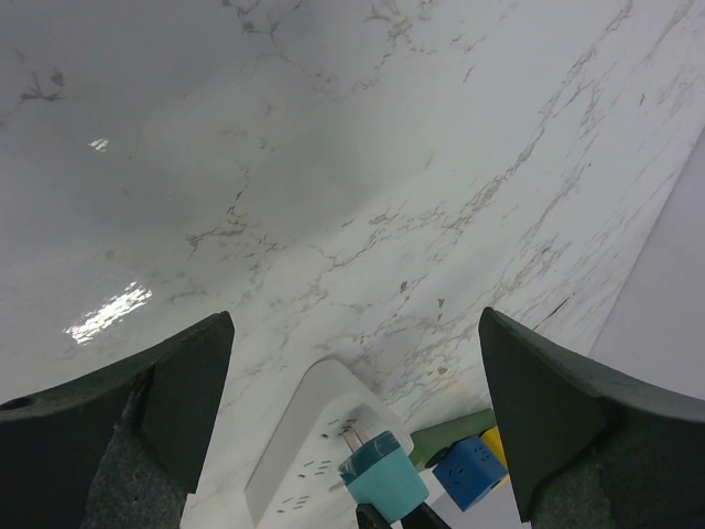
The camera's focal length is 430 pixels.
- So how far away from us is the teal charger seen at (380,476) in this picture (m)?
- 0.254 m
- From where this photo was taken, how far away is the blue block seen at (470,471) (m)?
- 0.520 m
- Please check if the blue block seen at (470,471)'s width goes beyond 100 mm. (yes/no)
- no
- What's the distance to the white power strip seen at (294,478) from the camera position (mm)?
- 291 mm
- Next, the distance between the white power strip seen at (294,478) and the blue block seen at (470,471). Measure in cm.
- 31.0 cm
